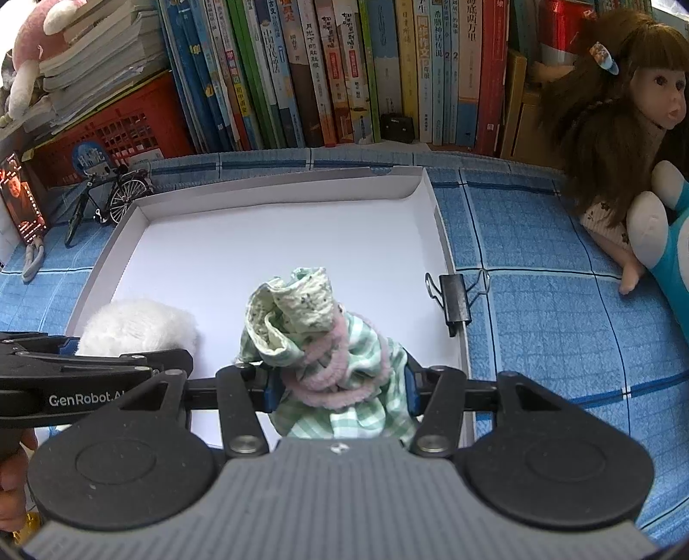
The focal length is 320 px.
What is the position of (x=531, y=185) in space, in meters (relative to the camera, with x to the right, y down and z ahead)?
(0.197, -0.092, 0.280)

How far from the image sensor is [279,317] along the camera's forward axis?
102mm

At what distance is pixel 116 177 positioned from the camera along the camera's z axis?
1.123 ft

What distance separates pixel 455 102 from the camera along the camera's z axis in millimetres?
308

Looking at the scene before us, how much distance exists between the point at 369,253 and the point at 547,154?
0.24 metres

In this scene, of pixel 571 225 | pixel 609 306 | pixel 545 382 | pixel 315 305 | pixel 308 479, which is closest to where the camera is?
pixel 308 479

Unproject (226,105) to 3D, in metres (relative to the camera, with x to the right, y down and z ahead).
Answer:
(-0.127, -0.189, 0.307)

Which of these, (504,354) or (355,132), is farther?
(355,132)

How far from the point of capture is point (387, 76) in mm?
307

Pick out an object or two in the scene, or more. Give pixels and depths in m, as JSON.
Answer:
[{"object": "cloth", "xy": [310, 327], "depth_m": 0.097}]

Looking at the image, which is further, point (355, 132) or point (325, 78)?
point (355, 132)

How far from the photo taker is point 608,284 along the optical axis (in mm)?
201

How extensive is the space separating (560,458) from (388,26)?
1.192 feet

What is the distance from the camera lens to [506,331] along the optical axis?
19.3 cm

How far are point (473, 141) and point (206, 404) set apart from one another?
1.236 ft

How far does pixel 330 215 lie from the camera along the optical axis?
27.7cm

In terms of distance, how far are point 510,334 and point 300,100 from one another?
1.040 ft

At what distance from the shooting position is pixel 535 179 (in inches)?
11.21
